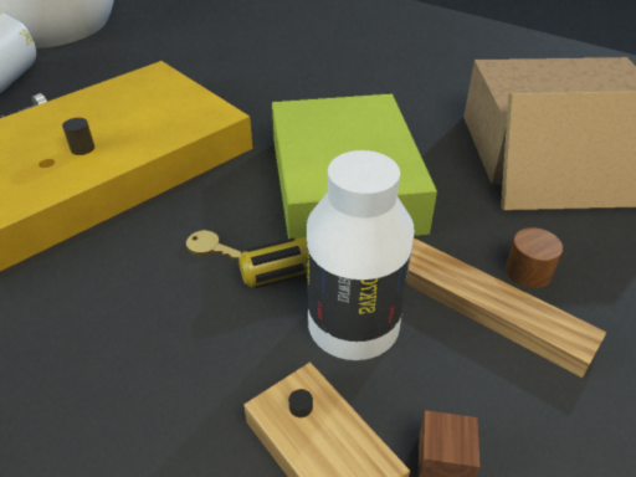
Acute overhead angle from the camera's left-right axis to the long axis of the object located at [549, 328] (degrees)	38
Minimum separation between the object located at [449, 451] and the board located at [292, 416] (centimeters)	0.5
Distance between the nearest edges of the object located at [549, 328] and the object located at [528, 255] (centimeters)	1.5
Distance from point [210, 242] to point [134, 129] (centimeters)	10.8
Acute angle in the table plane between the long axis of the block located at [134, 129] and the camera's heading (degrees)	47
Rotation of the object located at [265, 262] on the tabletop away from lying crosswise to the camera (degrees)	20
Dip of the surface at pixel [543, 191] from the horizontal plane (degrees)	62
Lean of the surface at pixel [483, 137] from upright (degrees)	0
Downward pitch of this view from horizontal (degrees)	43
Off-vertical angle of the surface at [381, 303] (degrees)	0
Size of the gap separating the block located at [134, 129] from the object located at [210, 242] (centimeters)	5.2
